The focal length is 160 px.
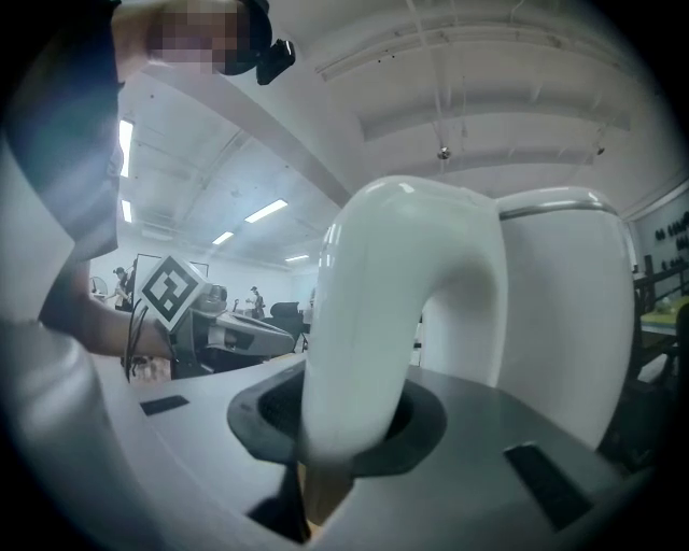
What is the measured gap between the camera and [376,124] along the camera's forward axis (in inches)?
76.98

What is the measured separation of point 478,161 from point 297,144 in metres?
3.578

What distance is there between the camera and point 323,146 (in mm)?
1191

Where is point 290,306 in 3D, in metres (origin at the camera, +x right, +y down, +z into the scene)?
(-0.562, 0.346, 1.626)

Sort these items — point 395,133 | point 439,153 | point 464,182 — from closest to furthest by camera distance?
1. point 439,153
2. point 395,133
3. point 464,182

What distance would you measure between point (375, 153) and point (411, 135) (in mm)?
708

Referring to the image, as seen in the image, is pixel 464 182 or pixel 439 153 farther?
pixel 464 182

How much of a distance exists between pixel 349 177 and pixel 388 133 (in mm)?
1247

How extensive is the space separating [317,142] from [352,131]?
3.676 ft

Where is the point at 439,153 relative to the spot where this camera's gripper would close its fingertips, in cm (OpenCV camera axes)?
(124.9, -161.2, 155.0)

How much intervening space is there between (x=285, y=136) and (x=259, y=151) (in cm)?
203.3

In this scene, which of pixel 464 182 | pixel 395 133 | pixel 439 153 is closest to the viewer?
pixel 439 153

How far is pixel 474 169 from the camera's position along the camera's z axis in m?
2.500

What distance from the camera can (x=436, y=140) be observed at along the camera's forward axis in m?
2.093

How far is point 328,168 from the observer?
1.248m

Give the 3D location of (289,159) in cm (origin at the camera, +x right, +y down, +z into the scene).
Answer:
(-42.9, -88.1, 108.2)

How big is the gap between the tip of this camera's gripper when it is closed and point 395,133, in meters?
3.129

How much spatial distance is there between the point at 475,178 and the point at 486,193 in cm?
78.2

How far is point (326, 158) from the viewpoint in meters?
1.231

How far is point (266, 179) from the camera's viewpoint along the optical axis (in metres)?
2.910

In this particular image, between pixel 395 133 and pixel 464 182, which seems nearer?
pixel 395 133

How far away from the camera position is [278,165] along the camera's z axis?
8.469ft

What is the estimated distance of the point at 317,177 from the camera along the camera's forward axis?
4.304 feet

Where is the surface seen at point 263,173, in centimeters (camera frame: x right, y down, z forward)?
(-161.0, -197.3, 274.7)
